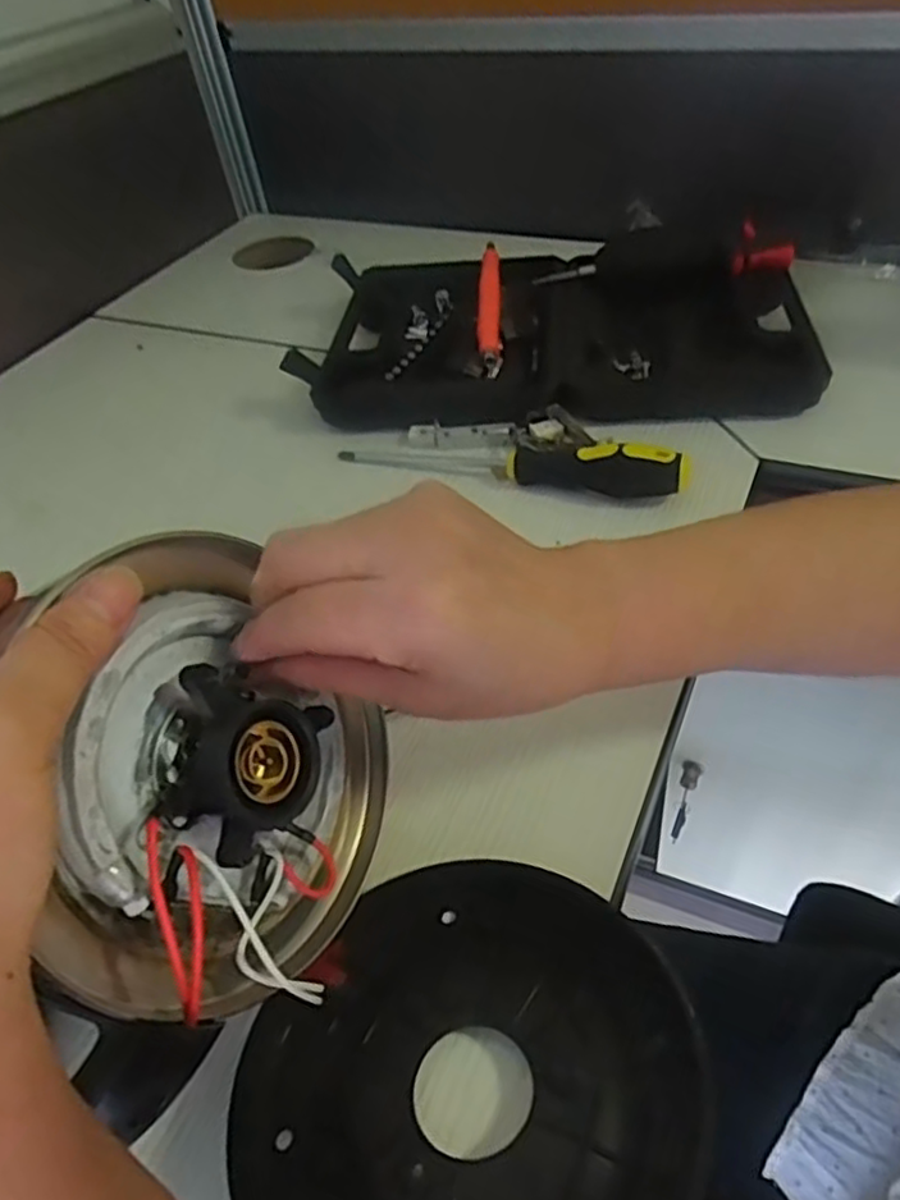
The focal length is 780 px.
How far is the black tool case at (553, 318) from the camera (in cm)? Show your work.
Endpoints: (282, 359), (818, 338)
Real size ~ 38.7 cm
Size in the image = sqrt((818 - 282)**2 + (359 - 338)**2) = 536 px
Depth = focal length * real size / size in the image = 780 * 38.7 / 536 = 56.3 cm
